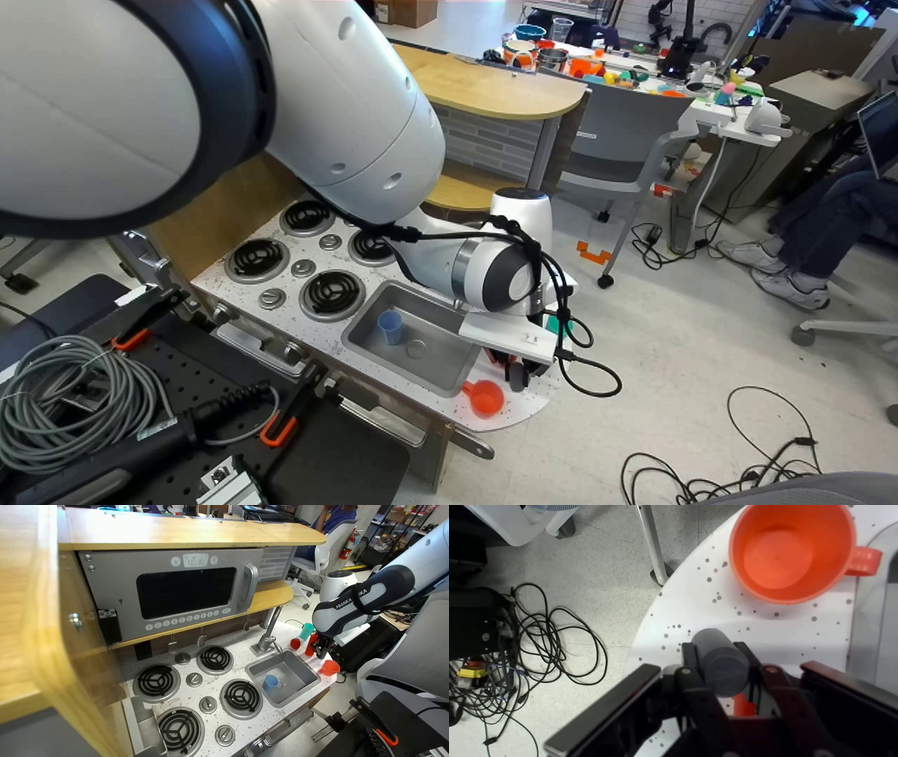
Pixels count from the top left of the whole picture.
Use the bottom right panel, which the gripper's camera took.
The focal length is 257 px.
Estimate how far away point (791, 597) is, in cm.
14.4
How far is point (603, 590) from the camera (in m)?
0.813
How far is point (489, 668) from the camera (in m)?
0.978
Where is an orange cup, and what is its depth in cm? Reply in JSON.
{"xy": [782, 554], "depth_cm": 16.4}
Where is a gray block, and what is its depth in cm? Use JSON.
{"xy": [726, 670], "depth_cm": 13.2}
